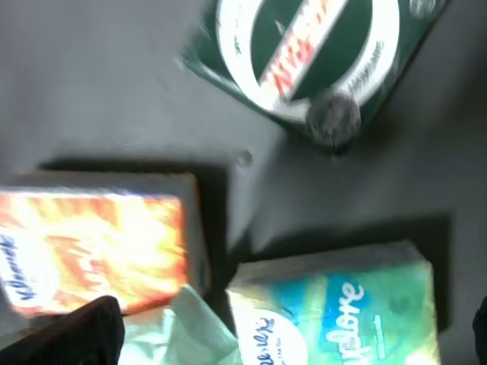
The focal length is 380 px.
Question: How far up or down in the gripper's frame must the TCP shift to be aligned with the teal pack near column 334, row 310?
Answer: down by 1.0 in

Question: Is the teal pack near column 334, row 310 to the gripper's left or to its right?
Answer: right

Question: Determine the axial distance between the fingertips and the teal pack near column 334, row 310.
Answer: 1.1 in

